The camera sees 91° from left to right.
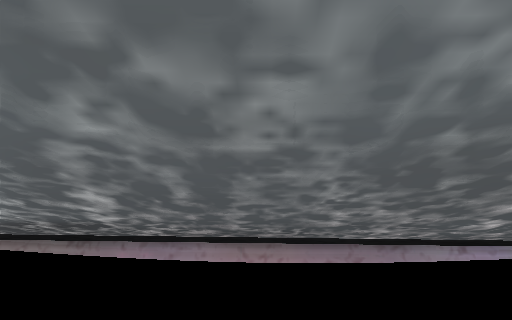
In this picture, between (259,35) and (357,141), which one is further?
(357,141)

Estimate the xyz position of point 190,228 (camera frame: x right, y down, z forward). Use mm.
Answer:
(-133, 139, 512)

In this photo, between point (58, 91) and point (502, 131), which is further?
point (502, 131)

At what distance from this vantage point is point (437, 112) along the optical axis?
0.532ft

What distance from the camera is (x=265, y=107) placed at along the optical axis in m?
0.161

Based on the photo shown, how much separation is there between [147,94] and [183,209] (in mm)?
262

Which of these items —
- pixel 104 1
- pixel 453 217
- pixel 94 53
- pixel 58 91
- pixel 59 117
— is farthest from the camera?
pixel 453 217

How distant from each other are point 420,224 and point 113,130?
19.40 inches

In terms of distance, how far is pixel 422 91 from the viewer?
0.476ft

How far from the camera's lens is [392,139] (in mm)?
193

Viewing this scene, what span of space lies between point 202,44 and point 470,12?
11.4 cm

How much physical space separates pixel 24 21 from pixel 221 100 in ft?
0.311

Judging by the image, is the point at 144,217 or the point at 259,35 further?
the point at 144,217

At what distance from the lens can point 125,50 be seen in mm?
123

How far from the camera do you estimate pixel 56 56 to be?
127 mm

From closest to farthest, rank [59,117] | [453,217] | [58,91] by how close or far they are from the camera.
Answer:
1. [58,91]
2. [59,117]
3. [453,217]

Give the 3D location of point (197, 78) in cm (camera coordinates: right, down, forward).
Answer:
(-3.2, -4.5, 13.9)

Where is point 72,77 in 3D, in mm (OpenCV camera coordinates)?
(-102, -46, 140)

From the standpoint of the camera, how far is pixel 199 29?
112 mm

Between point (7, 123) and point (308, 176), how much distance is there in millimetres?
250

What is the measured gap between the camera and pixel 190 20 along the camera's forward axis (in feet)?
0.356

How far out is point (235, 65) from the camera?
13.0 cm

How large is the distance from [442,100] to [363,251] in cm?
60.0
